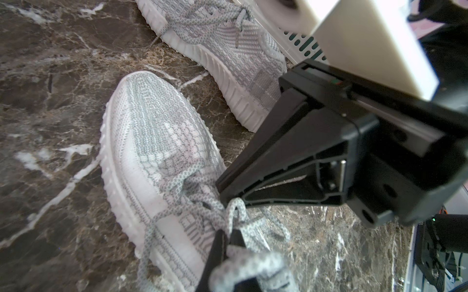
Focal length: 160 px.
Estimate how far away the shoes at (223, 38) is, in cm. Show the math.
True span ≈ 7.6 cm
Opposite edges: (198, 63), (251, 13)
Span in pixels = √((251 − 198)² + (63 − 13)²) = 73 px
Distance = focal length × true span ÷ span in pixels = 160 × 7.6 ÷ 73 = 16.7 cm
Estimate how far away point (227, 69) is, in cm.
17.2
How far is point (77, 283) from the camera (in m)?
0.113
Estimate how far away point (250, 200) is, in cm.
10.6
